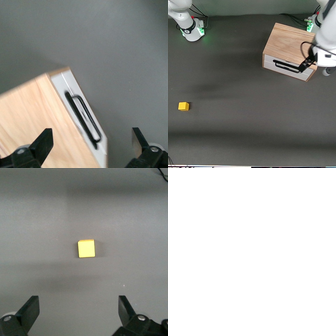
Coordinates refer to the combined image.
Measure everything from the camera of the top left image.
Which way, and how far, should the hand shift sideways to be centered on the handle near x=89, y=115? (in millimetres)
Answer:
It's 28 mm left.
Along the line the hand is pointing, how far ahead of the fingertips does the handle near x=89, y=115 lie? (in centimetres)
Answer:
Approx. 26.4 cm.
